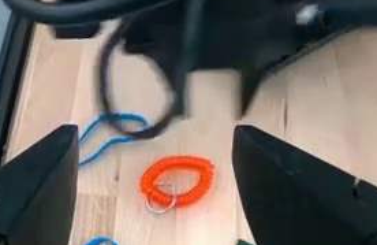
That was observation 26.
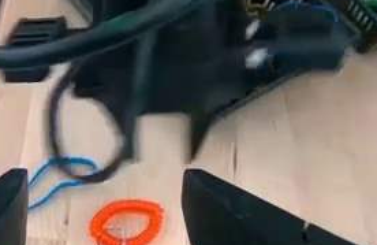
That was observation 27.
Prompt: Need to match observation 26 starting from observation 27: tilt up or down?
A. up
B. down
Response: B. down

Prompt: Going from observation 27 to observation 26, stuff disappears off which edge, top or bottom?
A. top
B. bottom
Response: A. top

